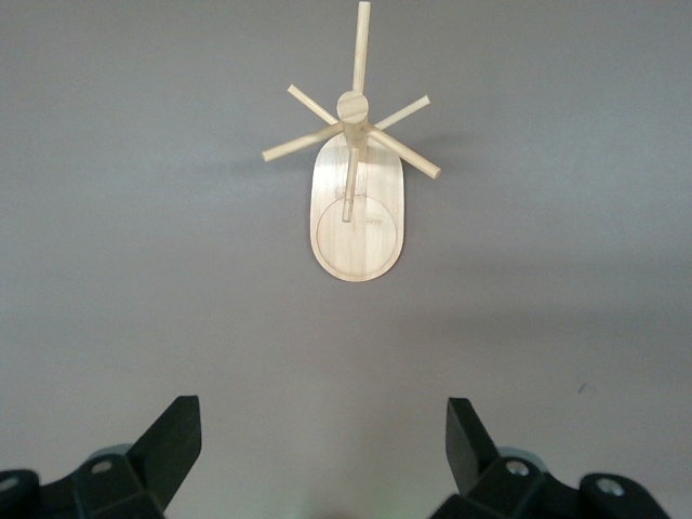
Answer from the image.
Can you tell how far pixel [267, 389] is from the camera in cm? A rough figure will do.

66

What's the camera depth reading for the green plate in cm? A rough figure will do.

no green plate in this image

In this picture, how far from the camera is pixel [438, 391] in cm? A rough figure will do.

66

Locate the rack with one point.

[353, 161]

